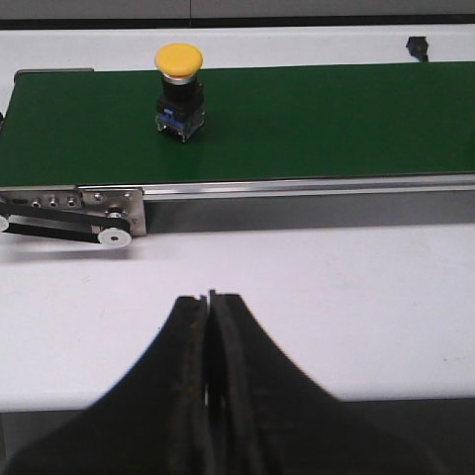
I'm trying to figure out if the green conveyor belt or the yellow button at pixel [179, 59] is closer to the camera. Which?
the yellow button
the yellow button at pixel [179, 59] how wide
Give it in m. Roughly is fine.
approx. 0.04 m
